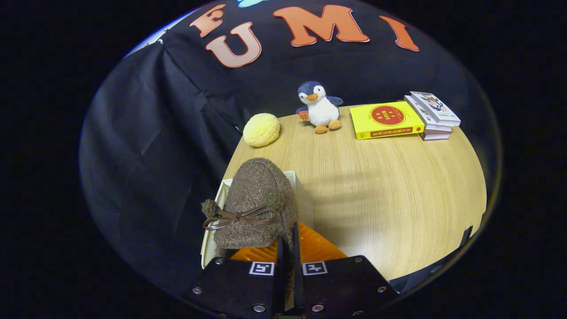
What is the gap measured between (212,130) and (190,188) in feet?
1.50

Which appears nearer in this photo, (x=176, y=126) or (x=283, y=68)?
(x=283, y=68)

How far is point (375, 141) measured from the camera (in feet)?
1.39

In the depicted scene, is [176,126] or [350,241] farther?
[176,126]

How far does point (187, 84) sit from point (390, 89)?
1.11 metres

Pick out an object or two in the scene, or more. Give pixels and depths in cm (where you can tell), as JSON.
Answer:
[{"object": "brown fuzzy shoe", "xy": [257, 199], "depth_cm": 13.1}, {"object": "open storage box", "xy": [292, 178]}]

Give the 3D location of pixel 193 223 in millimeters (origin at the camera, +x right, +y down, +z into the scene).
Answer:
(-580, 405, 686)

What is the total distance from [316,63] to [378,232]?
73.4cm

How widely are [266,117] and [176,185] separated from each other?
25.82 inches

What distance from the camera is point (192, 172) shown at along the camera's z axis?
762 millimetres

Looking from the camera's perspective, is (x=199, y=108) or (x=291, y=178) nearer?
(x=291, y=178)

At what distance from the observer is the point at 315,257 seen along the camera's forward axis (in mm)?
77

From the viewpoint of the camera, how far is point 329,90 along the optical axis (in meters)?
0.59

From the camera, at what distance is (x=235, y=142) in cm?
101.6

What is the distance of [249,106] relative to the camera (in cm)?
83.9

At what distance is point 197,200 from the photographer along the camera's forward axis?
0.76 metres

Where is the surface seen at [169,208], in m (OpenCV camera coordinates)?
(-0.647, 0.271, 0.565)

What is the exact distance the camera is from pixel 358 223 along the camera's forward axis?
306 millimetres
